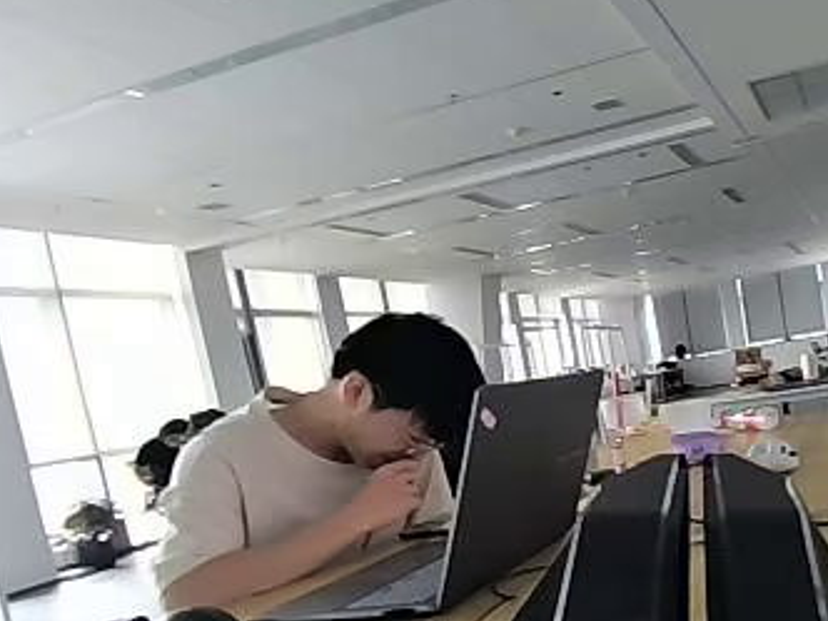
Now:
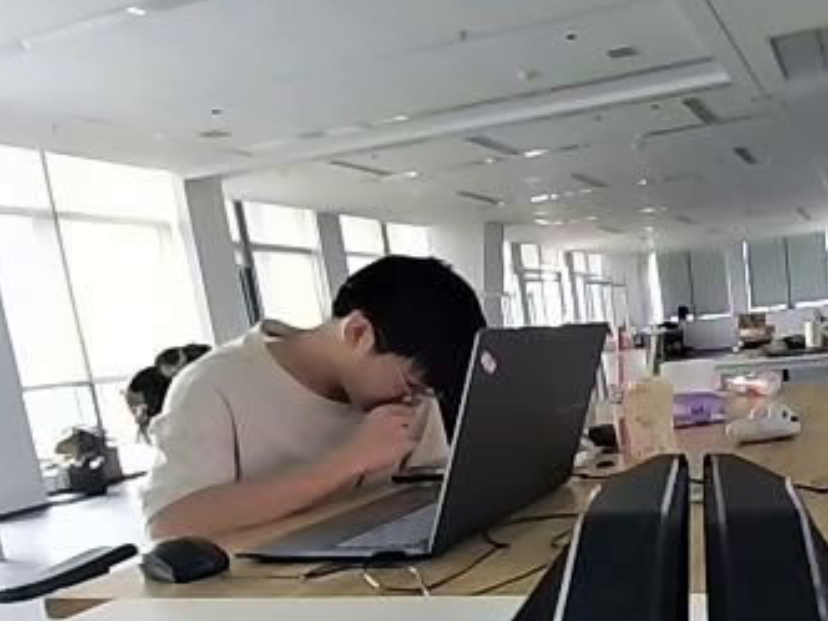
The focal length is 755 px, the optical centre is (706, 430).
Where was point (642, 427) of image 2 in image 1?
hidden
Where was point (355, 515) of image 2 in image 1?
[363, 575]
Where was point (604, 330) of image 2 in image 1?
[602, 376]
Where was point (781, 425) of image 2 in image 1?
[780, 460]
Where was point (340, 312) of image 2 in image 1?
[339, 373]
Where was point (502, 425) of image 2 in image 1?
[504, 476]
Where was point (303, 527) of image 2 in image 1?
[312, 590]
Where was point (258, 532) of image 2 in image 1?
[268, 598]
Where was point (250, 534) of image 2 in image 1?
[261, 601]
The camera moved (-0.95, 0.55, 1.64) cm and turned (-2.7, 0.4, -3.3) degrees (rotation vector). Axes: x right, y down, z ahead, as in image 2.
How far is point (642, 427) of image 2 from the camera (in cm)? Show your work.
Match in image 1: hidden, so can't triangulate
Depth ≈ 109.4 cm
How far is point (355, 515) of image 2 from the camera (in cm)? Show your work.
Match in image 1: (363, 575)
Lens distortion: small
Corrected for the turn = (363, 575) rotated by (2.7, -0.4, 3.3) degrees = (352, 519)
Shift in y = 519 − 515 = 4 px, too small to triangulate
Depth ≈ 91.4 cm
